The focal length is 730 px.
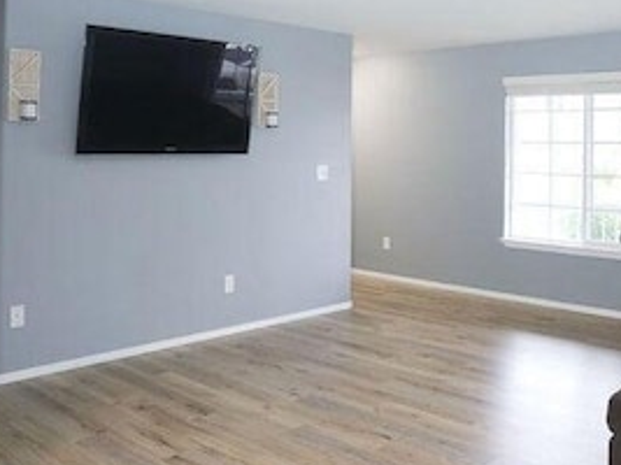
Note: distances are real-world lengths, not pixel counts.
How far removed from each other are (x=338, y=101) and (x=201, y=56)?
160 centimetres

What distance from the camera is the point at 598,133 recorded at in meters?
6.02

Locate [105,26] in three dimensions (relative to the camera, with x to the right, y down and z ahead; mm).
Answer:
(-1314, -1345, 4692)

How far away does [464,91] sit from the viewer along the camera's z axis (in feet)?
22.4

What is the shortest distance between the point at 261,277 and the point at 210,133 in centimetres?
126

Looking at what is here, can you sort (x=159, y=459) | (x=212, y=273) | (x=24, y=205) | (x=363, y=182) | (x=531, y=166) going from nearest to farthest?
1. (x=159, y=459)
2. (x=24, y=205)
3. (x=212, y=273)
4. (x=531, y=166)
5. (x=363, y=182)

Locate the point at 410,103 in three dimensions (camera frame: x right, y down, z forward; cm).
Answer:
(104, -135, 733)

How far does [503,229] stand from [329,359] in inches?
97.7

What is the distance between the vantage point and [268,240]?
586cm

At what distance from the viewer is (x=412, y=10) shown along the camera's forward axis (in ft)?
16.4

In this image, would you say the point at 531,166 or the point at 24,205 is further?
the point at 531,166

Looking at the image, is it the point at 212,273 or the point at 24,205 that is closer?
the point at 24,205

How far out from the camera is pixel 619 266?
5854mm

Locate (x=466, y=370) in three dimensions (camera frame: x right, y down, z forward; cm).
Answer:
(100, 86, 468)

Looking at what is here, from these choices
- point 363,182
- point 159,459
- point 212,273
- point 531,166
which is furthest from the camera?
point 363,182

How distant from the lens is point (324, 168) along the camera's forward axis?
6.22 metres

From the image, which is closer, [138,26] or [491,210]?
[138,26]

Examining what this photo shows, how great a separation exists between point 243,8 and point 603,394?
3449 millimetres

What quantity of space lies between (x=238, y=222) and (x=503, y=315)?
2.37m

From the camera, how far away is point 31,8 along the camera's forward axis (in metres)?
4.46

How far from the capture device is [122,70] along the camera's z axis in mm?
4653

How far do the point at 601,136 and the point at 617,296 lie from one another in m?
1.36

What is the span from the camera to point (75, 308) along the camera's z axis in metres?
4.86
